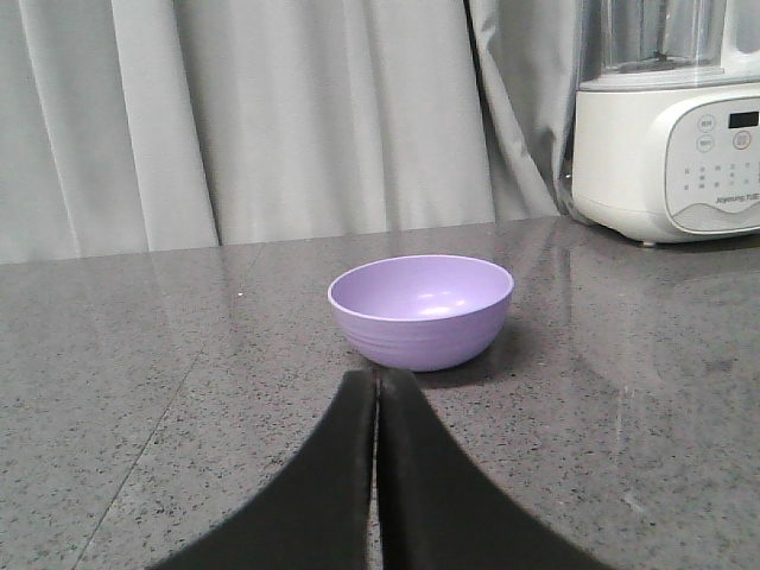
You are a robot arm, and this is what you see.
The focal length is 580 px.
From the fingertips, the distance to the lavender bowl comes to 24.9 centimetres.
